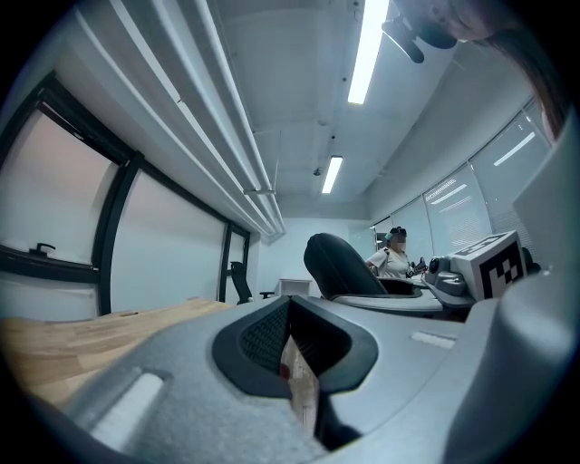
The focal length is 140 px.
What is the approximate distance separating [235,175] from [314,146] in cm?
186.7

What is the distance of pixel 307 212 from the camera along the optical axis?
4.260 m

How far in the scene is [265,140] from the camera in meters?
2.279

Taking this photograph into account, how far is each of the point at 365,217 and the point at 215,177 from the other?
14.218ft

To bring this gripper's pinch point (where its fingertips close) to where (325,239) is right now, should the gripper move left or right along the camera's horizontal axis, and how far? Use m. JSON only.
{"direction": "right", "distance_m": 0.032}

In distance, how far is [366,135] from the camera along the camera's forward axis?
210.8 cm

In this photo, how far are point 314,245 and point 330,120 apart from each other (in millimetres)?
2497

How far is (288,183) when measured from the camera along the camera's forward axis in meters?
3.745

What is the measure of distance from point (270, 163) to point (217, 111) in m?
2.350

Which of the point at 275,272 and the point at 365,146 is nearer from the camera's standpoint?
the point at 365,146

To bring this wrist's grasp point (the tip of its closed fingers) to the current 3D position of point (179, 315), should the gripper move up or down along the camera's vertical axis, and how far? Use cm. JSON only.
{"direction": "down", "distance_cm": 47.4}

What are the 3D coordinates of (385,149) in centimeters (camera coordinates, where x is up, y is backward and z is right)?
(175.0, -233.3, 206.3)

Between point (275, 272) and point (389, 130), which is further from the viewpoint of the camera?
point (275, 272)

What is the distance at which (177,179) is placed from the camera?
3.476 feet

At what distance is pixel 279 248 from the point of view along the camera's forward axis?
3959mm

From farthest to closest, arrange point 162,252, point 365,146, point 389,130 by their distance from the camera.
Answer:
point 365,146, point 389,130, point 162,252

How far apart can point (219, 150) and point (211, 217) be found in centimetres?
111.6

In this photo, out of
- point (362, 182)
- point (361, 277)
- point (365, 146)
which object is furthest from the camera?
point (362, 182)

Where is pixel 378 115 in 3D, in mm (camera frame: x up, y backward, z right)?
(1935, -1653, 1492)

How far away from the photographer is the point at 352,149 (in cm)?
248.6

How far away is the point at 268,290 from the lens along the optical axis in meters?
3.582

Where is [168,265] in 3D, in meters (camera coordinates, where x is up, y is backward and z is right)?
(-0.359, -1.076, -1.214)

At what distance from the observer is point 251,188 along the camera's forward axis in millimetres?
1661

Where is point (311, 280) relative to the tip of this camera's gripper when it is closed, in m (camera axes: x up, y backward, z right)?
(-1.281, -3.349, 0.560)

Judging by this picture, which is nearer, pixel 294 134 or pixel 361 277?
pixel 361 277

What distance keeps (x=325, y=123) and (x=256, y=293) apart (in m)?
3.560

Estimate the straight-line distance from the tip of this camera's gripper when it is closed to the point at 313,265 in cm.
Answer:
4.8
